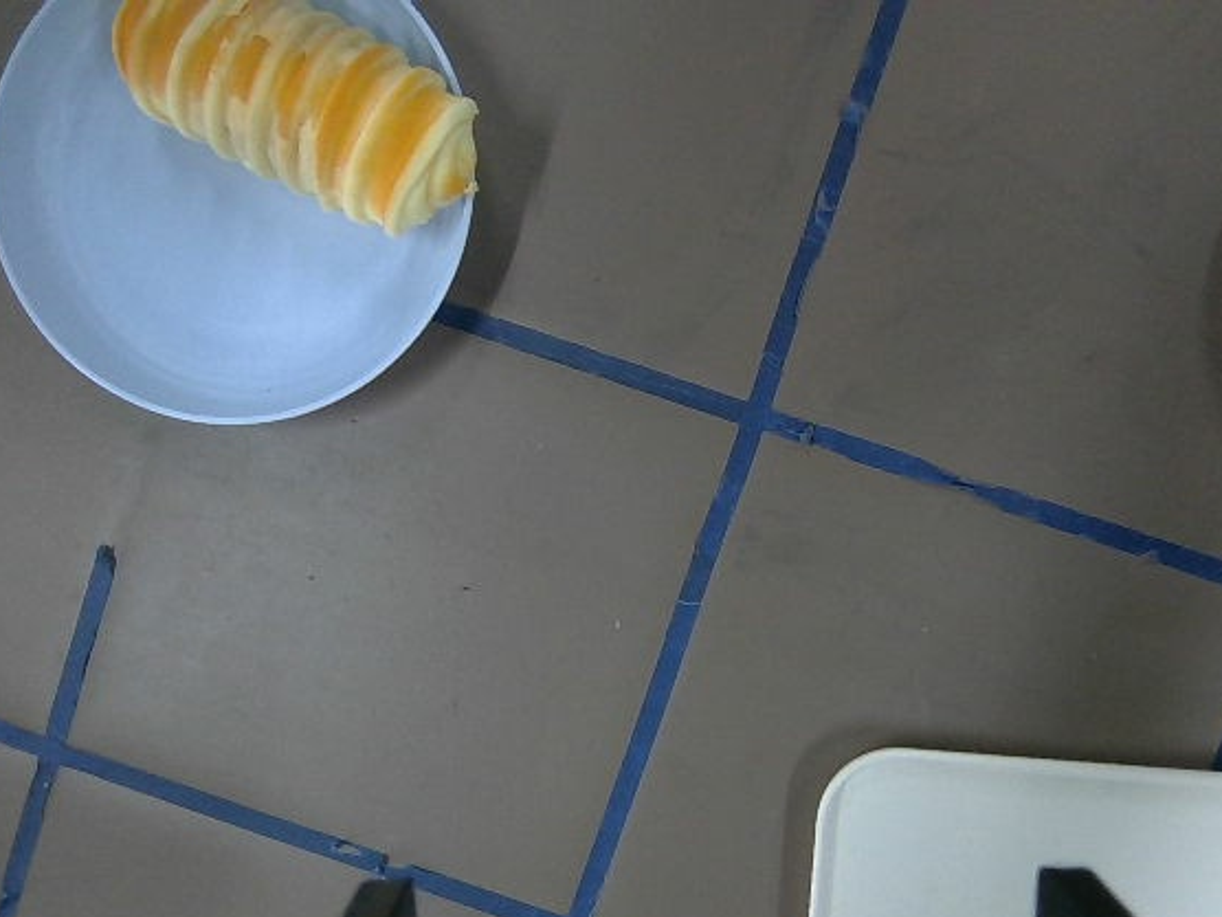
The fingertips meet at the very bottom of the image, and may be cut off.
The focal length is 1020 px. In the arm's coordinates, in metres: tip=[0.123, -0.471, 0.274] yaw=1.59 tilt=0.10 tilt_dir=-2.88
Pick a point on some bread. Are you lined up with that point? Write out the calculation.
Bread: pixel (291, 89)
Going straight down, the gripper lands at: (695, 663)
Gap right in the image ≈ -0.141 m
Gap up in the image ≈ 0.221 m
Image right, in the arm's axes = (cos(yaw), sin(yaw)) = (cos(1.59), sin(1.59)) = (-0.019, 1.000)
Image up, in the arm's axes = (-sin(yaw), cos(yaw)) = (-1.000, -0.019)
Move = gap right * image right + gap up * image up = -0.141 * (-0.019, 1.000) + 0.221 * (-1.000, -0.019) = (-0.218, -0.145) m
Target = tip + move = (0.123, -0.471) + (-0.218, -0.145) = (-0.095, -0.616) m
Distance to move = sqrt((-0.218)^2 + (-0.145)^2) = 0.262 m
Lined up (within 0.02 m)? 0.262 >= 0.02, so no
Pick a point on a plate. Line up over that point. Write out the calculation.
Plate: pixel (223, 302)
Going straight down, the gripper lands at: (695, 663)
Gap right in the image ≈ -0.193 m
Gap up in the image ≈ 0.157 m
Image right, in the arm's axes = (cos(yaw), sin(yaw)) = (cos(1.59), sin(1.59)) = (-0.019, 1.000)
Image up, in the arm's axes = (-sin(yaw), cos(yaw)) = (-1.000, -0.019)
Move = gap right * image right + gap up * image up = -0.193 * (-0.019, 1.000) + 0.157 * (-1.000, -0.019) = (-0.153, -0.196) m
Target = tip + move = (0.123, -0.471) + (-0.153, -0.196) = (-0.030, -0.667) m
Distance to move = sqrt((-0.153)^2 + (-0.196)^2) = 0.249 m
Lined up before the move (within 0.02 m)? 0.249 >= 0.02, so no
